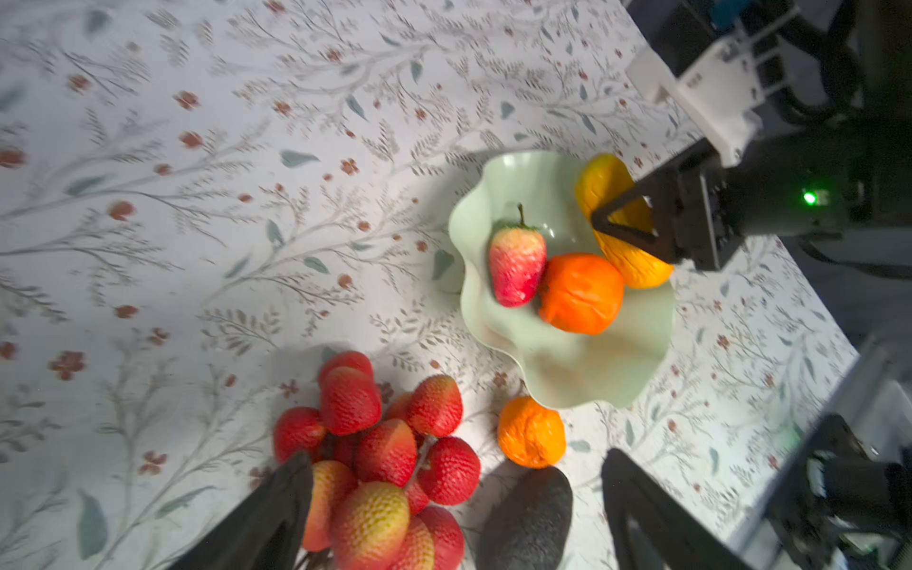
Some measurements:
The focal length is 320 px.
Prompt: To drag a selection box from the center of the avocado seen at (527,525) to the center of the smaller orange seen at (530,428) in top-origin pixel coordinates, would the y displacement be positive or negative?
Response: Negative

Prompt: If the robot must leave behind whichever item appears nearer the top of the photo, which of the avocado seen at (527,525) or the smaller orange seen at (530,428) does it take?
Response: The avocado

